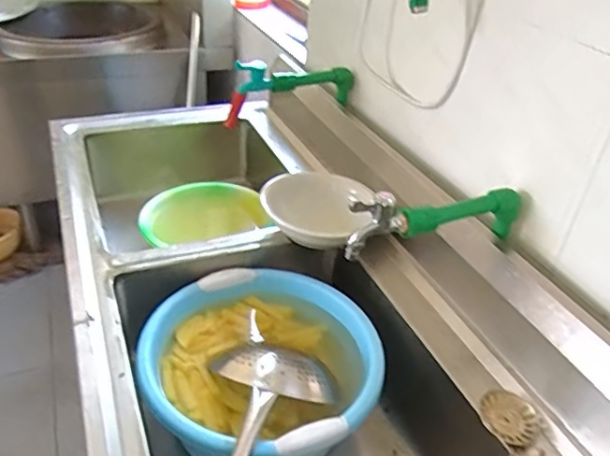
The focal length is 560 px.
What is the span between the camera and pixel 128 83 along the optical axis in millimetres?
1741

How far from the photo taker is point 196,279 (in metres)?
0.927

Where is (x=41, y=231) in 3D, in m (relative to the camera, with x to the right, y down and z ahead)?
(-0.859, 0.011, 1.817)

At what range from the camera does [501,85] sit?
78.7cm

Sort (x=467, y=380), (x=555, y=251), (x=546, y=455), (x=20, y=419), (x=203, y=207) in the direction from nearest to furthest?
(x=546, y=455), (x=555, y=251), (x=467, y=380), (x=203, y=207), (x=20, y=419)

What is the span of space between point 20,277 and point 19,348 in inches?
11.97

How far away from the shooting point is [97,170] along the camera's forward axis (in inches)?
50.75

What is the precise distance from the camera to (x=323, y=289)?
0.932m

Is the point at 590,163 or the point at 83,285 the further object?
the point at 83,285

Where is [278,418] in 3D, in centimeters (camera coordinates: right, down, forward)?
(-3.8, 26.9, 78.7)

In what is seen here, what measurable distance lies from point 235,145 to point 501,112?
29.32 inches

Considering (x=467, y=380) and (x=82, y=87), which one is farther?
(x=82, y=87)

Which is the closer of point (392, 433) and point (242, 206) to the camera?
point (392, 433)

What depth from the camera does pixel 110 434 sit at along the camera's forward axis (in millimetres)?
647

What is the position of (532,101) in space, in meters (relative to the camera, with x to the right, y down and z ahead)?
(0.304, -0.169, 0.743)

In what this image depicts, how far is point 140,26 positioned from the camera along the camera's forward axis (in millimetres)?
1837

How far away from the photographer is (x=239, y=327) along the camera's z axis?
906 mm

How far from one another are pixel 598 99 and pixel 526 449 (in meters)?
0.422

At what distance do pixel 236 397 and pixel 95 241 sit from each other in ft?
1.193

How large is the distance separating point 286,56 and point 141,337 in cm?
83.8

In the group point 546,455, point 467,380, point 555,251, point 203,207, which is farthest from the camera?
point 203,207

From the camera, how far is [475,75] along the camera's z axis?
2.720 feet

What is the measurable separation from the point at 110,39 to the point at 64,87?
213 millimetres
